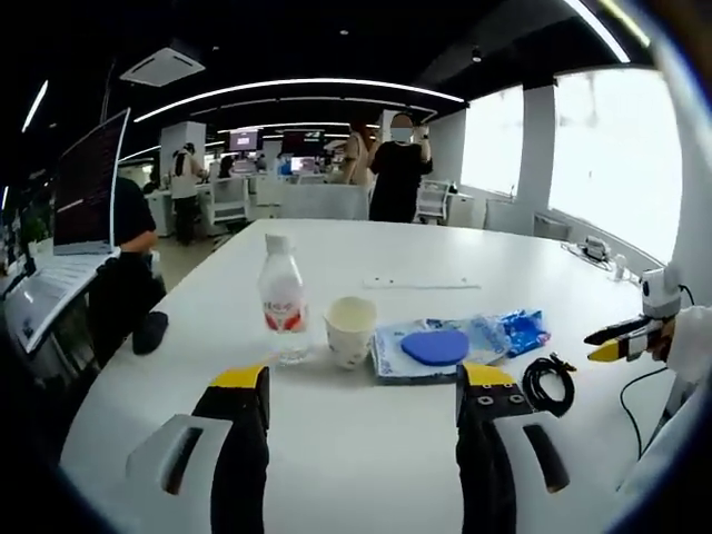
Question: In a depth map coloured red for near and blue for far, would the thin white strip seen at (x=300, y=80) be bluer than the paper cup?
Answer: Yes

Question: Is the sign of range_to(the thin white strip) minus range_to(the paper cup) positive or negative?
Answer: Positive

